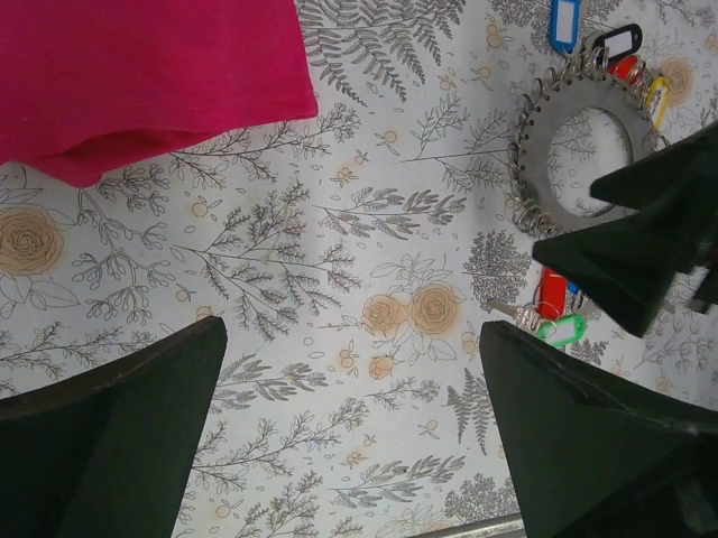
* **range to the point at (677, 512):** 6.2 centimetres
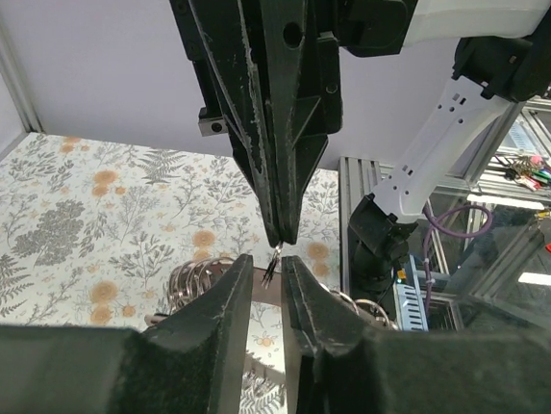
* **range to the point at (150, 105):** 82.3 centimetres
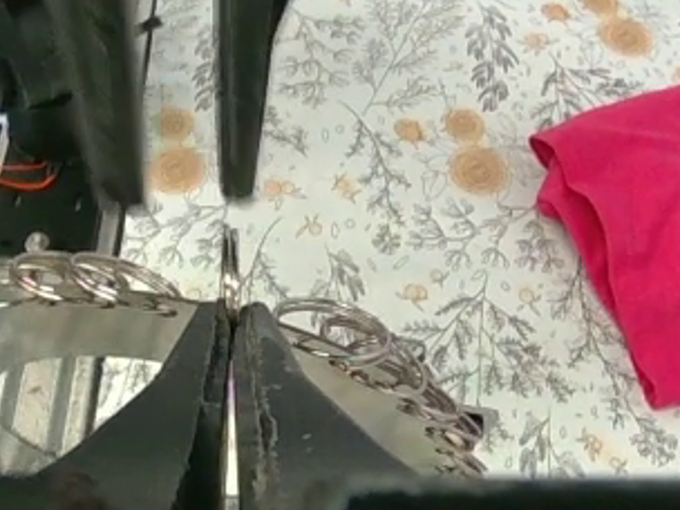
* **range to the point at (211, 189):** 57.4 centimetres
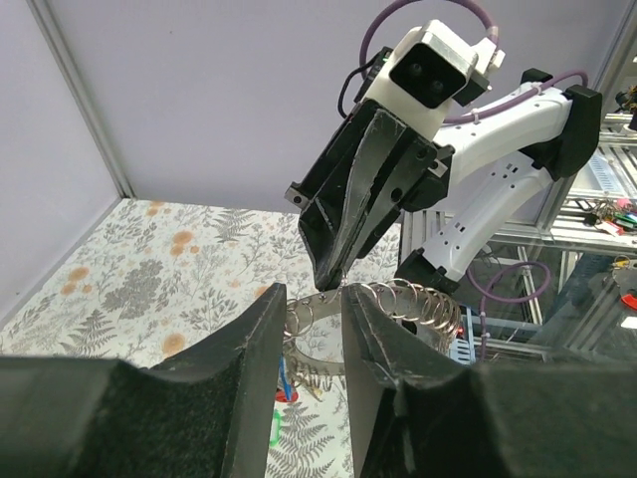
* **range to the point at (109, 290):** 76.3 centimetres
